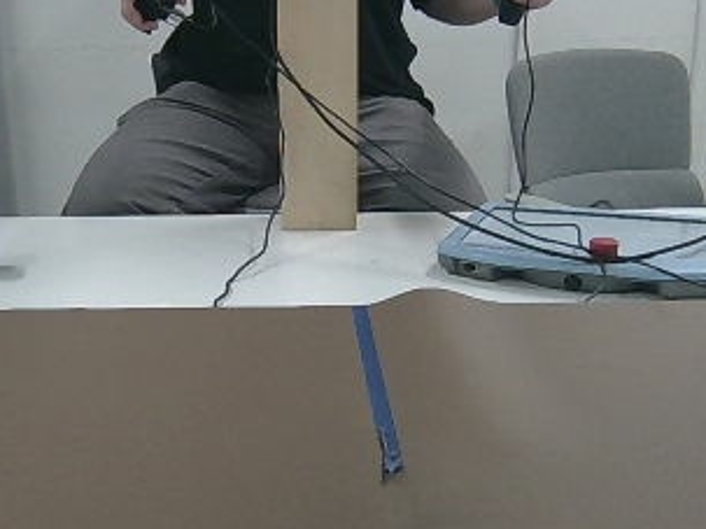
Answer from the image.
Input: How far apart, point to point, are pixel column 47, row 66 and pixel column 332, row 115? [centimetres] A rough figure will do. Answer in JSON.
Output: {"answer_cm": 147}
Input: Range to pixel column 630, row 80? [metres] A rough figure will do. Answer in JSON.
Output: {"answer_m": 2.23}
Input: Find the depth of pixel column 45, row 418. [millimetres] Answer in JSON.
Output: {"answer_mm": 558}
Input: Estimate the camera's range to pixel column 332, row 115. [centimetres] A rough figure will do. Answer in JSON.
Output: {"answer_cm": 120}
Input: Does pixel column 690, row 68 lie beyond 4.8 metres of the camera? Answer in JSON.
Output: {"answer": false}
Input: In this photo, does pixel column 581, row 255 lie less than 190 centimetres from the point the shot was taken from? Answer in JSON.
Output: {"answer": true}
